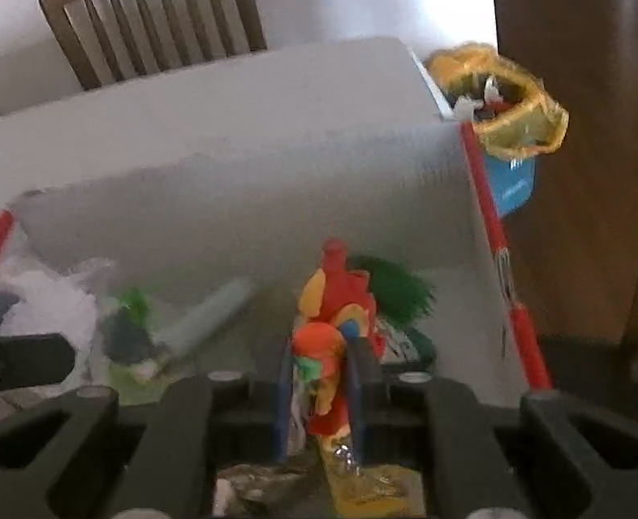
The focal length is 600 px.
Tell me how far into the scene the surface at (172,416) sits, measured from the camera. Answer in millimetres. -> 86 mm
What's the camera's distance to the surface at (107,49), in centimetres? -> 121.1 cm
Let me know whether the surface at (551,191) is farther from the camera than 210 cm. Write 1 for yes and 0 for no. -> 0
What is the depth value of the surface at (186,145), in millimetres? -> 529 mm
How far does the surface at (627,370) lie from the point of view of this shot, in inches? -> 24.3 in
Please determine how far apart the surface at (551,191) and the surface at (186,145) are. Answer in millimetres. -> 1142 mm
